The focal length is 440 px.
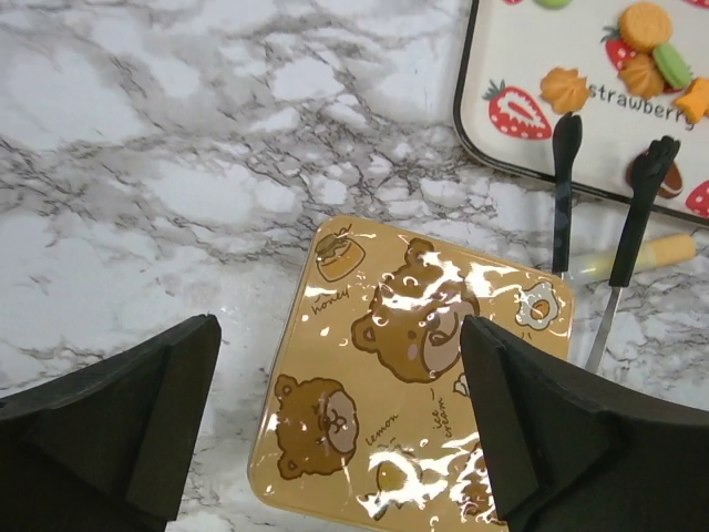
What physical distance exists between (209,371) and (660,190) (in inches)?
15.74

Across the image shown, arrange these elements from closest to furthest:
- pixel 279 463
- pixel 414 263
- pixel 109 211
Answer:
pixel 279 463
pixel 414 263
pixel 109 211

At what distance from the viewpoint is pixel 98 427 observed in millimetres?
80

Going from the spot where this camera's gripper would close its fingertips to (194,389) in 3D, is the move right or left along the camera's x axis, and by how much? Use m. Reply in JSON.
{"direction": "left", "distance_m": 0.041}

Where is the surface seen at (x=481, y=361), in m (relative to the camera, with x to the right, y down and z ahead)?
(0.036, 0.026, 0.126)

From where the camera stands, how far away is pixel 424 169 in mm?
358

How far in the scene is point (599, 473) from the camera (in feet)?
0.216

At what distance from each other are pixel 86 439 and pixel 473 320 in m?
0.105

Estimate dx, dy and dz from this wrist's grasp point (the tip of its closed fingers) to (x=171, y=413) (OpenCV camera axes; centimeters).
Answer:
(-4.1, 1.8, -3.8)

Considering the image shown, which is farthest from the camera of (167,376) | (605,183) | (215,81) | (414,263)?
(605,183)

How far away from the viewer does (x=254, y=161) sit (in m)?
0.340

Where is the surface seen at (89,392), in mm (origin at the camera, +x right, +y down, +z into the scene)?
(-51, 23, 82)

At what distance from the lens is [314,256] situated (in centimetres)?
27.4

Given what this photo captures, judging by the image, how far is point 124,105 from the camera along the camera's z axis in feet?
1.092

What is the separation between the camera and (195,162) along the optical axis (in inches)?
13.12

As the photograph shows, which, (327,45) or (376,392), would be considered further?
(327,45)

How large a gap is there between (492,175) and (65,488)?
0.355 metres

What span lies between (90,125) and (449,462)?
0.351 meters

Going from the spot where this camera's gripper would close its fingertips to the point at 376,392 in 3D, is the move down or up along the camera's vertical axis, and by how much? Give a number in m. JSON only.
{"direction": "down", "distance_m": 0.055}

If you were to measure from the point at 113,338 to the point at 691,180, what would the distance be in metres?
0.498

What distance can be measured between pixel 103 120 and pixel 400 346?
280mm

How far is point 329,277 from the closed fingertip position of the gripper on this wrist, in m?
0.124

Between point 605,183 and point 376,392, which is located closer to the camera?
point 376,392

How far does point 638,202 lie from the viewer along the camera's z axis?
1.118 ft

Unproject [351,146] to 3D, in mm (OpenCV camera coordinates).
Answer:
(-5, -101, 352)

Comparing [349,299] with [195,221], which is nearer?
[349,299]

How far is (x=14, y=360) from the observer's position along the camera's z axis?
296mm
